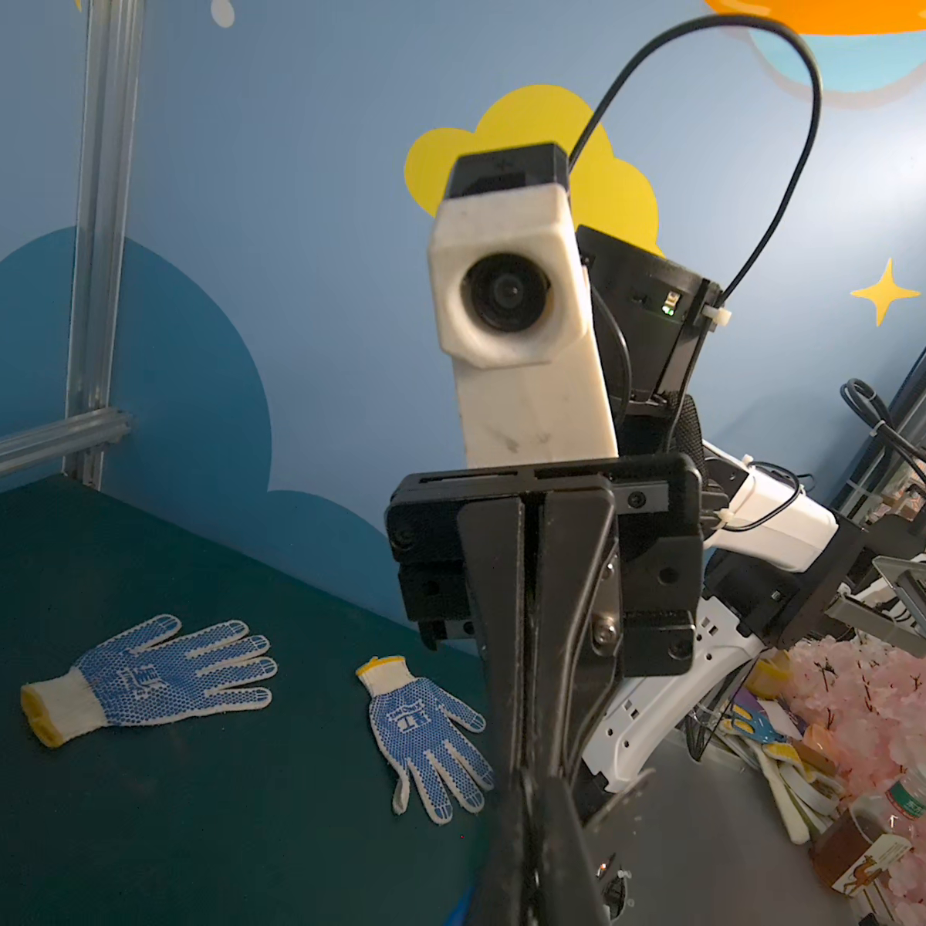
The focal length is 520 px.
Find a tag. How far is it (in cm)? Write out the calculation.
Position in the image: (890, 846)
Edge pixels: (838, 890), (902, 836)
Span in pixels = √((902 - 838)² + (890 - 836)²) = 84 px
Physical span ≈ 10.9 cm
Depth = focal length · physical span / span in pixels = 520 · 10.9 / 84 = 67.5 cm
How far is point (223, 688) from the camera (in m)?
0.568
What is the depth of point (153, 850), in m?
0.430
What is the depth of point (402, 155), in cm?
59.9
